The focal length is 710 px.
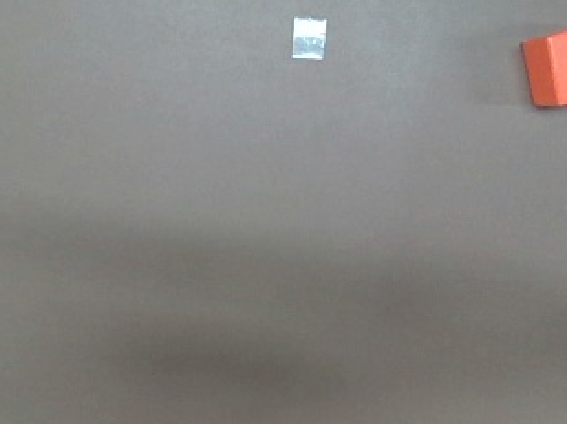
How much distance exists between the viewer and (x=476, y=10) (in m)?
0.546

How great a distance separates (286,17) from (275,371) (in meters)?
0.282

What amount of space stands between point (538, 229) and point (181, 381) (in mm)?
314

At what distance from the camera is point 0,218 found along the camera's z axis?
1.832 ft

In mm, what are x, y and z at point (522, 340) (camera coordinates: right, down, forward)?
(196, 107, 587)

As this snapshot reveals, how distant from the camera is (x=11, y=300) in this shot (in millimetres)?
569

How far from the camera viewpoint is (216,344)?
0.580m

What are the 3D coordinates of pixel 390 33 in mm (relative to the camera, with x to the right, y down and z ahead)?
(79, -133, 547)

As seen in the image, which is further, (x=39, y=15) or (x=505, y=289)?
(x=505, y=289)

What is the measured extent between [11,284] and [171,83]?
209 millimetres

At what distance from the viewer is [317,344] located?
58.2 centimetres

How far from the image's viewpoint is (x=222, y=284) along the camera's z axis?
0.572 metres

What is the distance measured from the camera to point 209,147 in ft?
1.822

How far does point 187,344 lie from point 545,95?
0.336m

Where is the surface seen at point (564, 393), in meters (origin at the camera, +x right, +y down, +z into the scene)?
(0.235, 0.153, 0.595)

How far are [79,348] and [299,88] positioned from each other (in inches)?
10.89

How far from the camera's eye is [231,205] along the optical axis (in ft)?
1.846

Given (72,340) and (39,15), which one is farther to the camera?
(72,340)

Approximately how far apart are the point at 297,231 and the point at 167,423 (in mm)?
199

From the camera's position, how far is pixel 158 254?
1.859 ft

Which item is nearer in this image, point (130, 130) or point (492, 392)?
point (130, 130)
